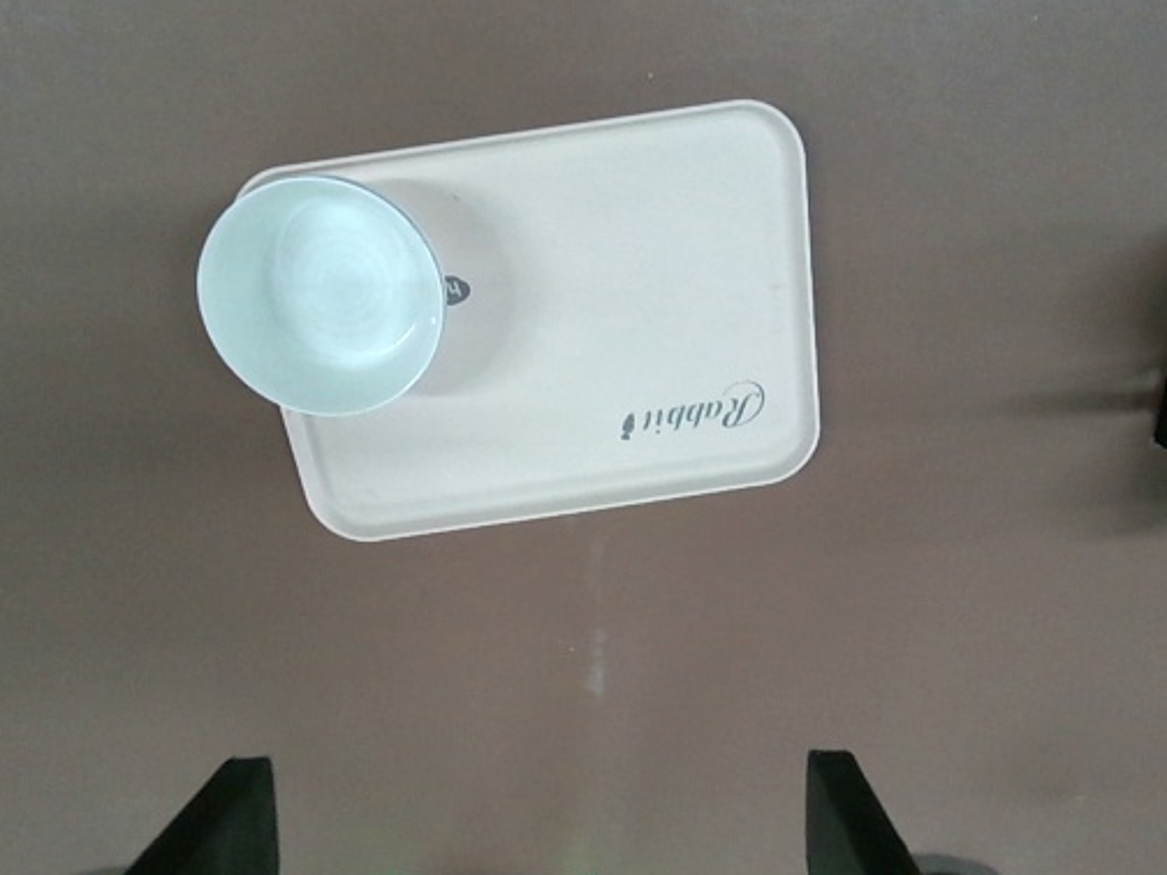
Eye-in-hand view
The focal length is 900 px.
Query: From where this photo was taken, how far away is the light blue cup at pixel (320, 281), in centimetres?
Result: roughly 47.6 centimetres
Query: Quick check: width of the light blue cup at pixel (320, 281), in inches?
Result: roughly 4.7 inches
